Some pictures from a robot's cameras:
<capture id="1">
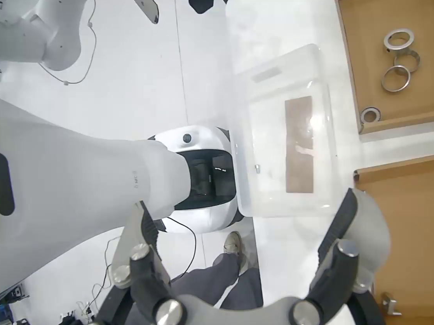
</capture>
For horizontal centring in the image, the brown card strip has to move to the left.
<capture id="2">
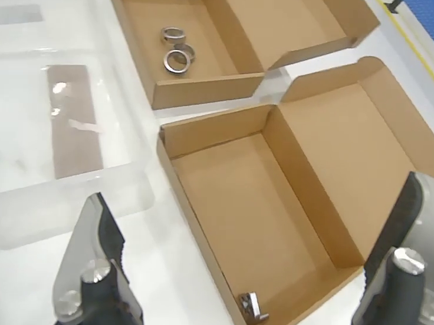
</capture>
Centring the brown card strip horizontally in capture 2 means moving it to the right.
